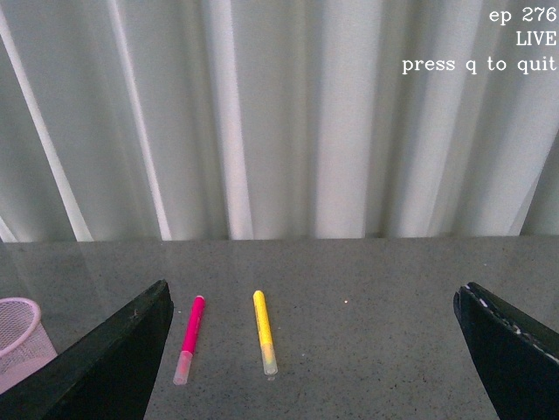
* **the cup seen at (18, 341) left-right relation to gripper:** left
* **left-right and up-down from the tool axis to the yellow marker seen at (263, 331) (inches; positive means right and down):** [-1.2, +11.3]
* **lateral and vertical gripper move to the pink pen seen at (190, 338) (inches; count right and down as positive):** [-4.8, +11.4]
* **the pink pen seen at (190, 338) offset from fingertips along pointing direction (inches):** 9.0
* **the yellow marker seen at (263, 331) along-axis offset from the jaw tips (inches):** 9.4
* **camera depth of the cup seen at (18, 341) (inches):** 12.8
